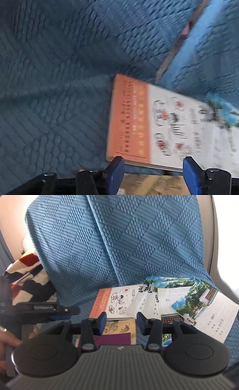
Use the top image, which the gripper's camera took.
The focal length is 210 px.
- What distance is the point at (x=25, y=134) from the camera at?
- 0.251 m.
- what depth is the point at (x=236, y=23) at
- 0.249 m.
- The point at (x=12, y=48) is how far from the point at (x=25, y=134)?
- 0.138 m.
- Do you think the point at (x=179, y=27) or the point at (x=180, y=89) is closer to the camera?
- The point at (x=179, y=27).
